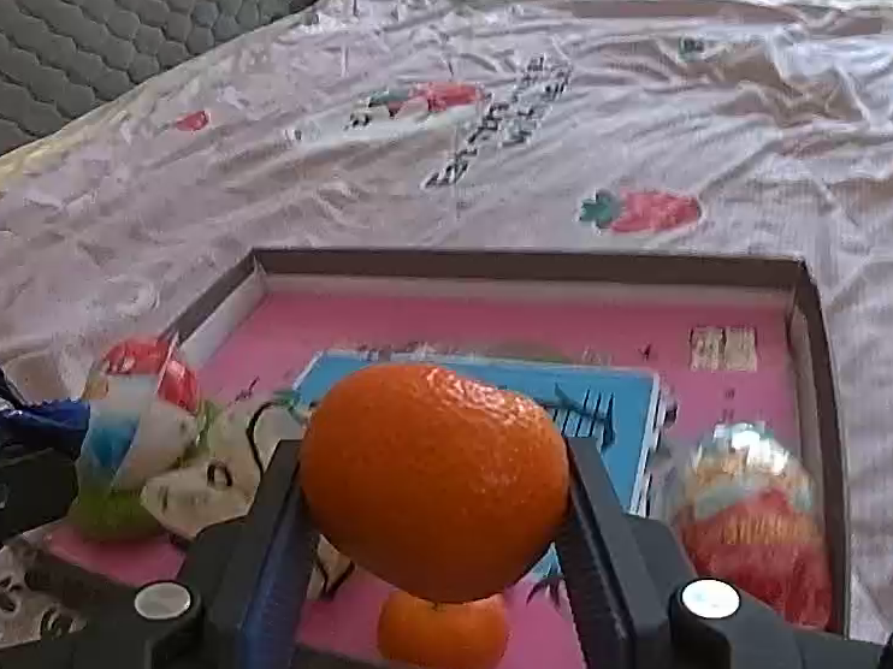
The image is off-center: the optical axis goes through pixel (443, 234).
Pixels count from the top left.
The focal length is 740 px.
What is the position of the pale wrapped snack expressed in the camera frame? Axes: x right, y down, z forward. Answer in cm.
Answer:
(-7.1, 6.7, 22.5)
